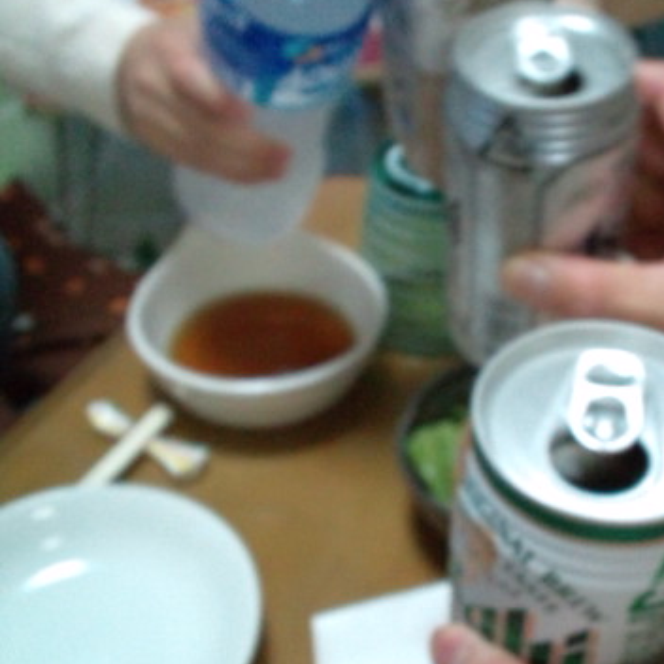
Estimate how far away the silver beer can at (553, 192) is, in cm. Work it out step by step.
Opposite edges: (485, 12), (485, 362)
True size ~ 12.8 cm
Apparent size = 362 - 12 = 350 px
Focal length ~ 980 px
Depth = focal length * true size / apparent size = 980 * 12.8 / 350 = 35.8 cm
